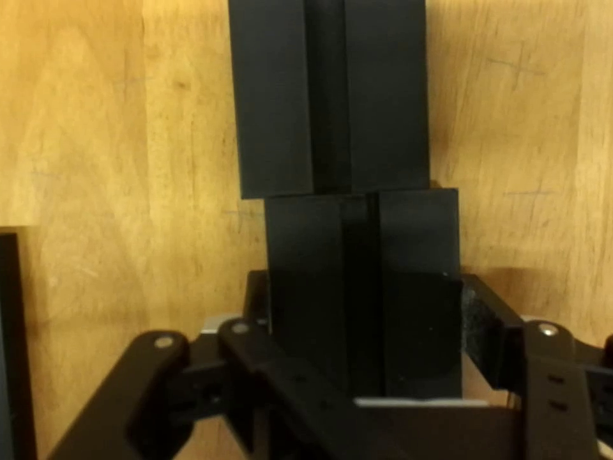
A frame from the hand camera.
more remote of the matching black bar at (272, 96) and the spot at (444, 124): The spot at (444, 124).
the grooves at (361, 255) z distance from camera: 16.0 cm.
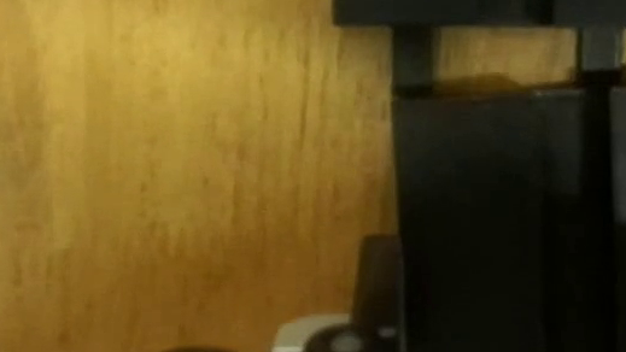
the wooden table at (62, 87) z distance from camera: 17.1 cm.
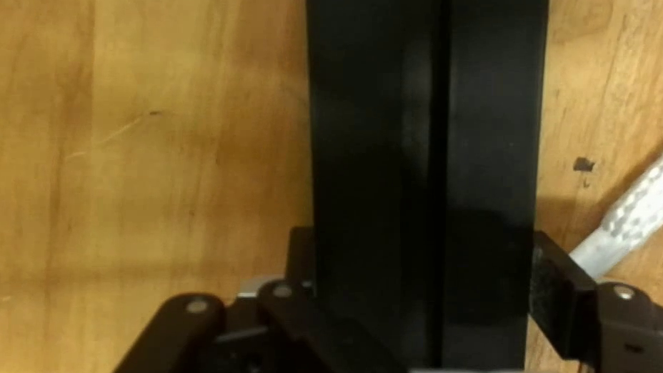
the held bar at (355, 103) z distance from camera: 13.7 cm.
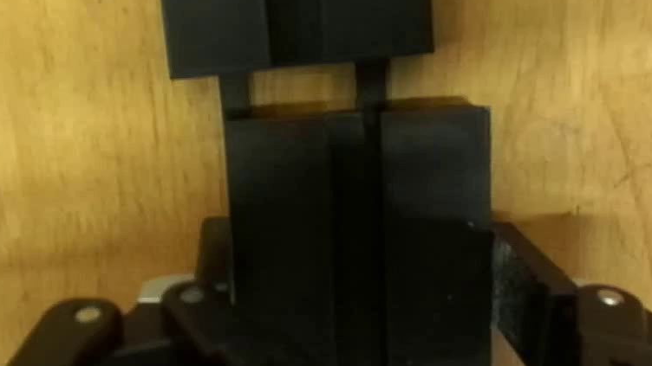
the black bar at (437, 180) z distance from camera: 15.7 cm.
